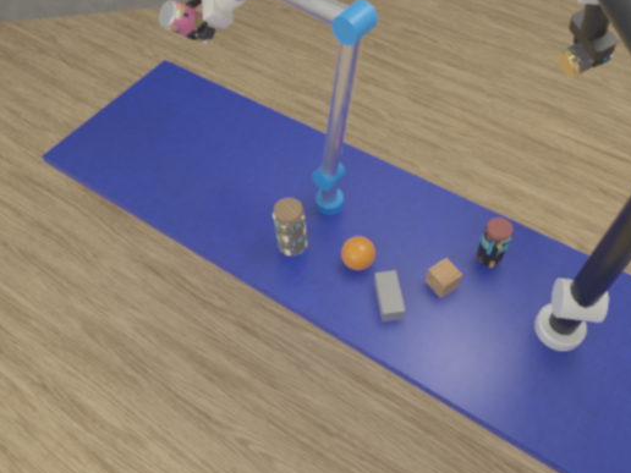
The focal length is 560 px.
**Please tell me whether point column 280, row 421 or the can at column 180, row 18 is farther from the camera.**
Point column 280, row 421

**Estimate the camera's range to the block at column 389, row 296. A rough figure will do.**
About 1.3m

**At what distance from the camera does point column 361, row 5 appear? A rough figure will do.**
About 1.0m

**From where this photo was taken, how far away is point column 488, row 242? A rough figure will do.**
About 1.3m

**How far from the block at column 389, row 296 is the can at column 180, row 18? A rough figure will do.**
About 0.8m

**point column 552, row 350 or point column 187, row 100 nearer to camera**
Point column 552, row 350

